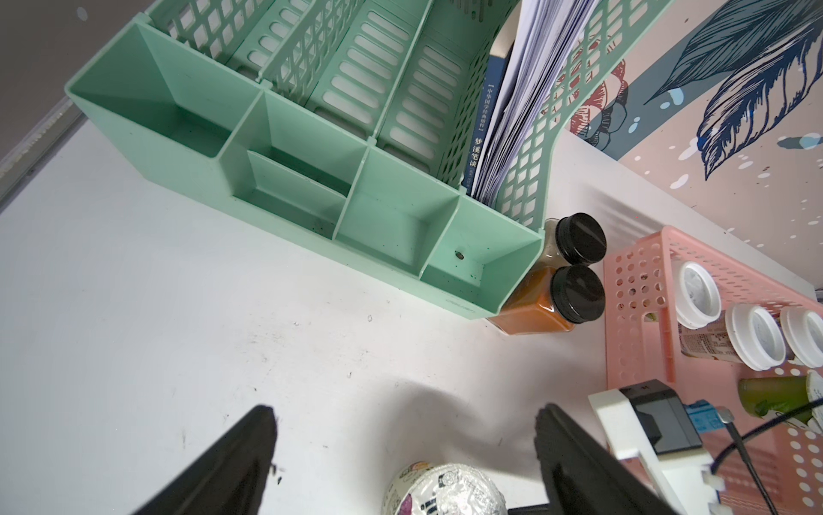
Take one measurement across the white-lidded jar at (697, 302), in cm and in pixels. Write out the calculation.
Real size ≈ 6.8 cm
Endpoints: (694, 262), (700, 327)
Apparent size = √((700 − 694)² + (327 − 262)²) = 65 px
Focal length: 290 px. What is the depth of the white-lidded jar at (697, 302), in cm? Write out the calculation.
Depth = focal length × real size / apparent size = 290 × 6.8 / 65 = 30.3 cm
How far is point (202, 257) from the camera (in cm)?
23.8
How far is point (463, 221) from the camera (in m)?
0.26
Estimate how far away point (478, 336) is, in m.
0.30
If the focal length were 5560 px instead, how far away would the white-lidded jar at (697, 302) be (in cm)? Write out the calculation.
Depth = focal length × real size / apparent size = 5560 × 6.8 / 65 = 581.7 cm
